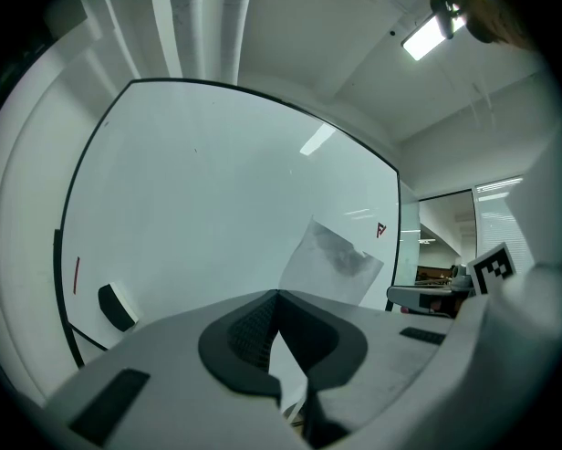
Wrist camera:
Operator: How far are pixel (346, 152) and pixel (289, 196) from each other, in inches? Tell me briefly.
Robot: Measured in 3D, the distance from pixel (346, 152) to pixel (289, 196) is 11.0 inches.
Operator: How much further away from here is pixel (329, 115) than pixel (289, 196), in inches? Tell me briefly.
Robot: The range offset of pixel (329, 115) beyond pixel (289, 196) is 45.4 inches.
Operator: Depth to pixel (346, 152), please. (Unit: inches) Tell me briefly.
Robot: The range from the camera to pixel (346, 152) is 16.4 inches.
